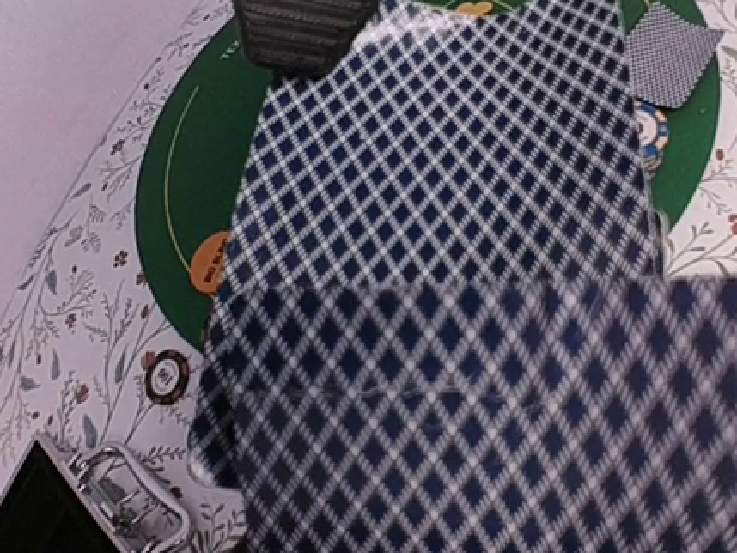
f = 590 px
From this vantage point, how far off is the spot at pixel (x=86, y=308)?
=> Around 459 mm.
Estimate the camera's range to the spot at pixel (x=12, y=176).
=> Around 493 mm.
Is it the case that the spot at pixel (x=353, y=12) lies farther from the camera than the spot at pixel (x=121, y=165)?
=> No.
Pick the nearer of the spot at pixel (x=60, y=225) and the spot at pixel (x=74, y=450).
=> The spot at pixel (x=74, y=450).
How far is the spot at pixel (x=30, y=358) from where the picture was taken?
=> Around 467 mm.
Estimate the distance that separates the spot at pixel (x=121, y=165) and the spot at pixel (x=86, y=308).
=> Around 148 mm.
